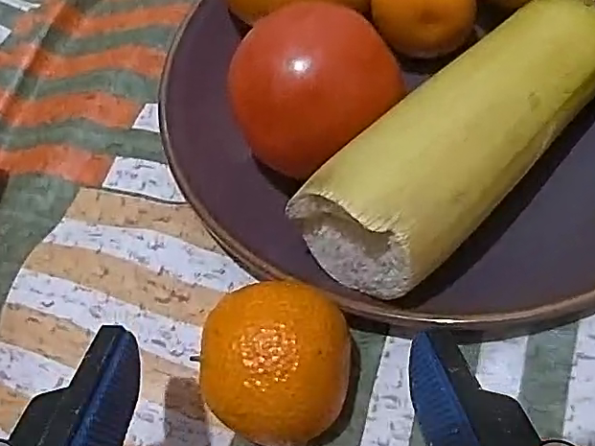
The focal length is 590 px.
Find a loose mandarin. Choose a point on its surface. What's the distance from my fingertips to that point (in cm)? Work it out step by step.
Where the fingertips would meet: pixel (275, 362), depth: about 12.9 cm
Loose mandarin: pixel (276, 364), depth: about 11.7 cm
Forward = object depth - fingertip depth = 11.7 - 12.9 = -1.2 cm
Right of the fingertips: about 0.0 cm
Down from the fingertips: about -0.3 cm
Total distance = sqrt(forward^2 + right^2 + down^2) = sqrt((-1.2)^2 + 0.0^2 + (-0.3)^2) = 1.2 cm
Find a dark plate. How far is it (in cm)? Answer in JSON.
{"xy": [509, 293], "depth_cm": 13.2}
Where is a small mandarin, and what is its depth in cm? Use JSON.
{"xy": [424, 5], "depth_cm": 17.3}
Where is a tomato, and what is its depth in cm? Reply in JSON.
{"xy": [314, 86], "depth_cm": 14.8}
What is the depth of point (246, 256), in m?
0.16
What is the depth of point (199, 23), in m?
0.22
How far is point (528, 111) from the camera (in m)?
0.13
